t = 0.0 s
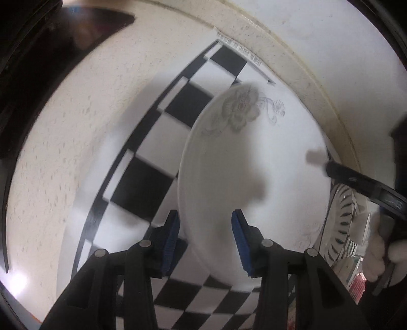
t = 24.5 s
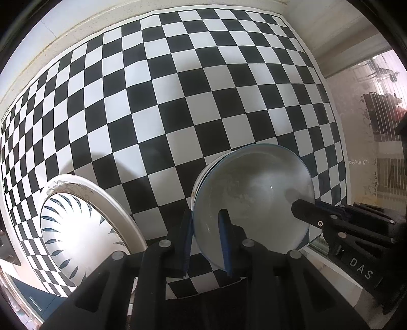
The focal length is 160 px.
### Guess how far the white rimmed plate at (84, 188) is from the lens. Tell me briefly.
About 136 millimetres from the camera.

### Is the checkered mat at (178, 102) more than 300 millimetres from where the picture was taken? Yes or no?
no

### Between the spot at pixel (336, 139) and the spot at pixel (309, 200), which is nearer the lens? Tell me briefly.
the spot at pixel (309, 200)

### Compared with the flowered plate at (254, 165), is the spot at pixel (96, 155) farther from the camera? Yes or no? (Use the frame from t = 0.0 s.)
no

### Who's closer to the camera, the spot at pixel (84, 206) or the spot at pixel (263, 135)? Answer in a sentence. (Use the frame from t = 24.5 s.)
It's the spot at pixel (84, 206).

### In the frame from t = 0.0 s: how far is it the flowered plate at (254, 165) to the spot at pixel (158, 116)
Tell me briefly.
106 millimetres

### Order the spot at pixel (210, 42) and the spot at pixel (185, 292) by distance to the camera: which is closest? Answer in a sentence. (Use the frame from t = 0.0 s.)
The nearer one is the spot at pixel (185, 292).

